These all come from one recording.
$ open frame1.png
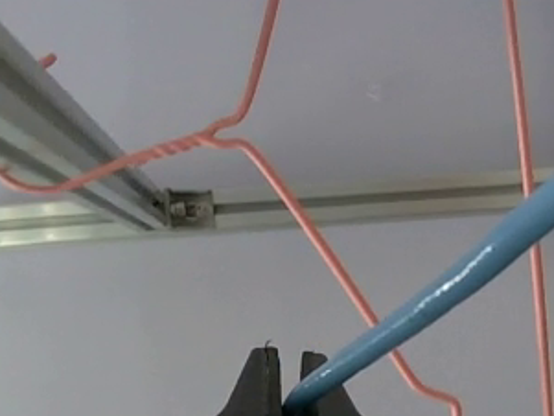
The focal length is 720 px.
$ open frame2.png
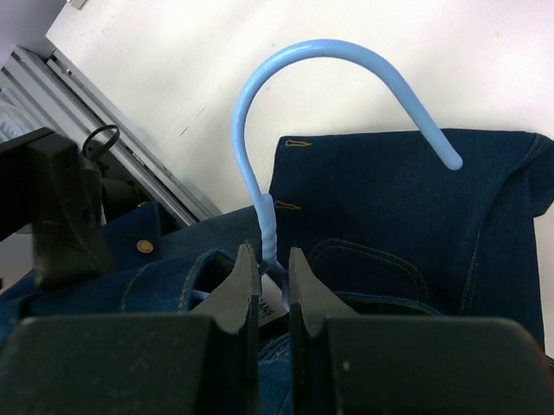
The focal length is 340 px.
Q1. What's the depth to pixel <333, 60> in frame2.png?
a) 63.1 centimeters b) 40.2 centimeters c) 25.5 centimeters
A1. b

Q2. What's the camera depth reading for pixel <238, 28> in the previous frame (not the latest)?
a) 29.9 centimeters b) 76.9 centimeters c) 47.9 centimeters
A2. b

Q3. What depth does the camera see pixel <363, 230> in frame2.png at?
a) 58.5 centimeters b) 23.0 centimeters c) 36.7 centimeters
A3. c

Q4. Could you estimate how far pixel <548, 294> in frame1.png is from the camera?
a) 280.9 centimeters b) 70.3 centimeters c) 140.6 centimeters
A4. b

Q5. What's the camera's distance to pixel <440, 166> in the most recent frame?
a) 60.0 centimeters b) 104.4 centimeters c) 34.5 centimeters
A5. c

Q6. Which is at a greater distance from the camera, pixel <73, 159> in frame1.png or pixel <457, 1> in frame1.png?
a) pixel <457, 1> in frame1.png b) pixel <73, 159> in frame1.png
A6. a

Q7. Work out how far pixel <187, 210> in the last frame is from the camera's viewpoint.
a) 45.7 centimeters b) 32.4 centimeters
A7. a

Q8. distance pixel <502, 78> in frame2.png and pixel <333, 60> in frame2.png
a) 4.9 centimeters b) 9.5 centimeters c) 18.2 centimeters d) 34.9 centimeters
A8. c

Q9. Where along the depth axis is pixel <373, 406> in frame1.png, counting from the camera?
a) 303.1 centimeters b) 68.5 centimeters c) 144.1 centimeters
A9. b

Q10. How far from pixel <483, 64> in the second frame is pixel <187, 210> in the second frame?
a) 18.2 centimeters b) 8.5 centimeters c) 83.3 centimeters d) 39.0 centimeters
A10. d

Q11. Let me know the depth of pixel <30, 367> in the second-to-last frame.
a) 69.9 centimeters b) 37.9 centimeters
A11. a

